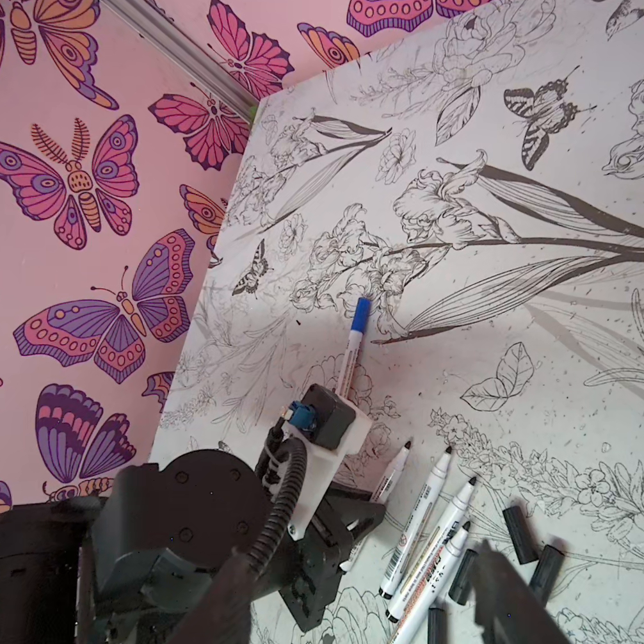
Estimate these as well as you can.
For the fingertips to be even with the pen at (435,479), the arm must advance 20 centimeters.
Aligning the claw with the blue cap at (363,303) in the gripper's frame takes 1 centimeter right and 9 centimeters down.
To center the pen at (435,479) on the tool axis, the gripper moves 6 centimeters right and 17 centimeters down.
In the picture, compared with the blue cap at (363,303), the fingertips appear lower.
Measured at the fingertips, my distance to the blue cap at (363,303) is 37 centimeters.
